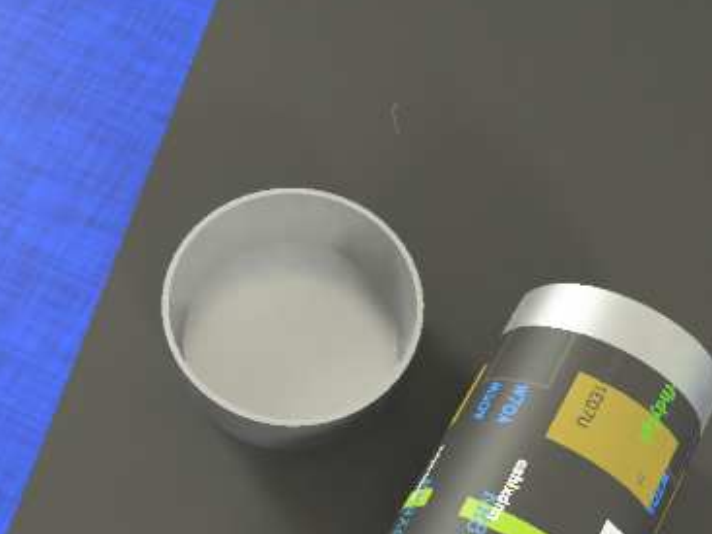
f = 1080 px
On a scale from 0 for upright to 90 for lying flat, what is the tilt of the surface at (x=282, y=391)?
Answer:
90 degrees.
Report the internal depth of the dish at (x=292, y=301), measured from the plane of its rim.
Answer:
28 mm.
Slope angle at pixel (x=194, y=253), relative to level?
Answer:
84 degrees.
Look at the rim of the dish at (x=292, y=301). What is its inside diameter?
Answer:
73 mm.
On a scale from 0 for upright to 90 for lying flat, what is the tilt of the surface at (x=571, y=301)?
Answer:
53 degrees.
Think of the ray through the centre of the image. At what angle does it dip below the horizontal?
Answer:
63 degrees.
